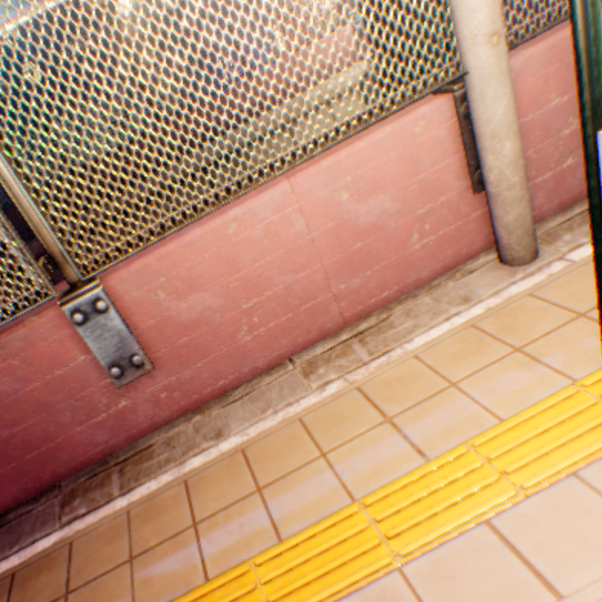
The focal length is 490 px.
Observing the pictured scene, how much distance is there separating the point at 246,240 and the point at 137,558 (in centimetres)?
171

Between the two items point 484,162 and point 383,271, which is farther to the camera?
point 383,271

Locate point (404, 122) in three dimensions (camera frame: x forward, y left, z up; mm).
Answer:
(2845, -520, 929)

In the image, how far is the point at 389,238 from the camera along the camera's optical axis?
3.03 m

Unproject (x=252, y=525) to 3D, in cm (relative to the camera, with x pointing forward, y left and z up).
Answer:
(206, 22, -99)

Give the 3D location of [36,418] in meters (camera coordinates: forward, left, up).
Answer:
(2.58, 1.52, -0.68)

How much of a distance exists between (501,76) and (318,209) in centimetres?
102

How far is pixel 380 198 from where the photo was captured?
9.61 feet

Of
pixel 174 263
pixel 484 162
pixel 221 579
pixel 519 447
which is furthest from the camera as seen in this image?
pixel 484 162

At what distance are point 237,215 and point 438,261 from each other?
51.4 inches

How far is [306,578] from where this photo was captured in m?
1.75

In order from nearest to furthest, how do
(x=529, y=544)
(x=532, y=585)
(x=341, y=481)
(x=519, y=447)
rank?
1. (x=532, y=585)
2. (x=529, y=544)
3. (x=519, y=447)
4. (x=341, y=481)

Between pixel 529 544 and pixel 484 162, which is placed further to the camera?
pixel 484 162

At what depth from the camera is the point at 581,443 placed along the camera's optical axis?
1.92 metres

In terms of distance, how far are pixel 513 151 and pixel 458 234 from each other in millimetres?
558

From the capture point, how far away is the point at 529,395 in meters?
2.21

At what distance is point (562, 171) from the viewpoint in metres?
3.31

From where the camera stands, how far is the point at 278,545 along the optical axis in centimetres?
192

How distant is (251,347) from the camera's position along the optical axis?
2.93m

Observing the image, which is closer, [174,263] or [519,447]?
[519,447]

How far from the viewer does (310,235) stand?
2.85 m

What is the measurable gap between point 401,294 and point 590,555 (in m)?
1.83

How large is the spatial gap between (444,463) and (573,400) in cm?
57
